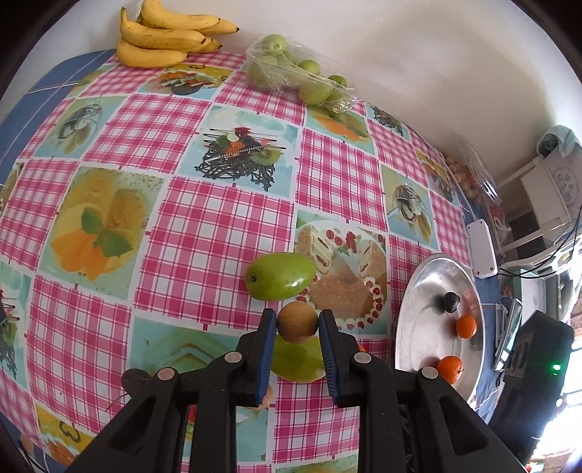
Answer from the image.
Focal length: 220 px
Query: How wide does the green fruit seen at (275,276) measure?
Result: About 3.5cm.
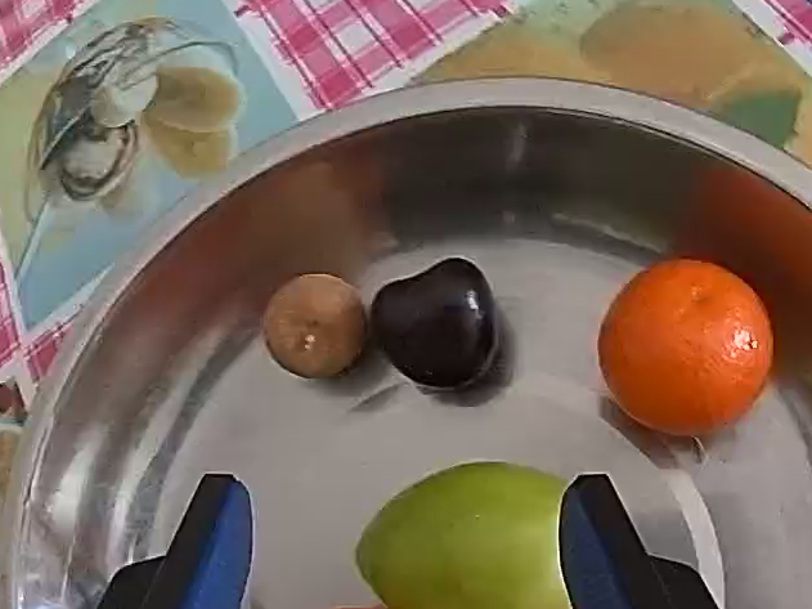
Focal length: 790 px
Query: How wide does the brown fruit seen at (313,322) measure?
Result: About 2.5cm.
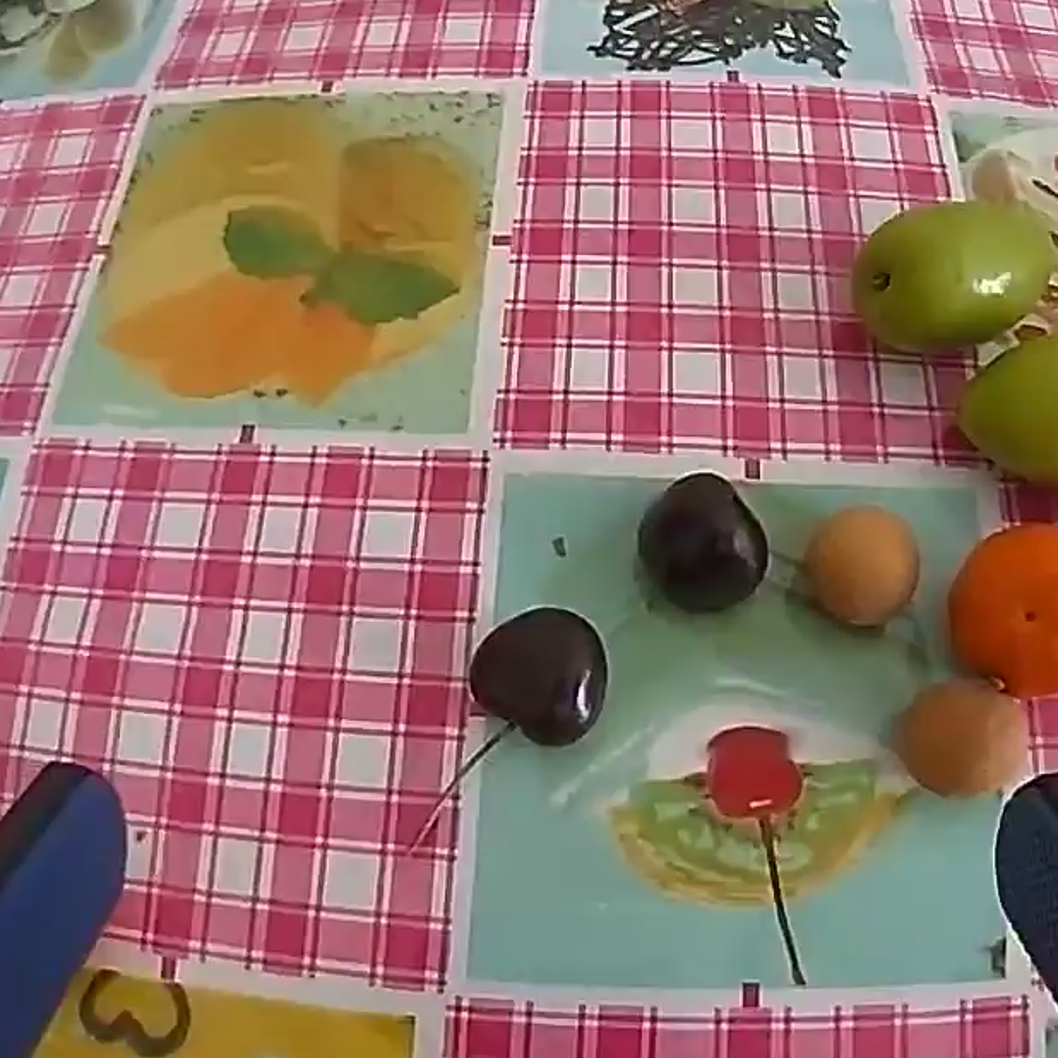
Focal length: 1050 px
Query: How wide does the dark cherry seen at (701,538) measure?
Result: About 2.5cm.
